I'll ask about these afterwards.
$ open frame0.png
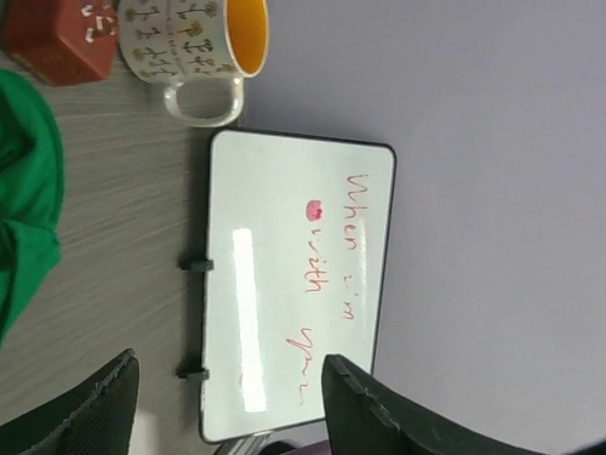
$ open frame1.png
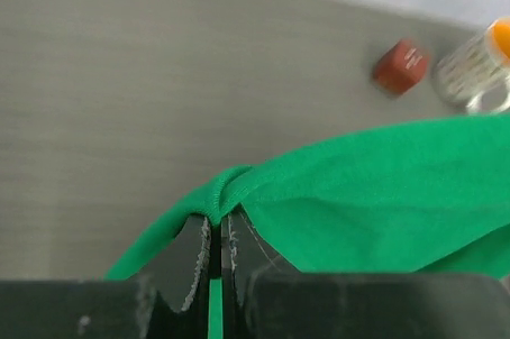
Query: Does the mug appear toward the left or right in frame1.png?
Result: Right.
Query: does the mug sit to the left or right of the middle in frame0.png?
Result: Left.
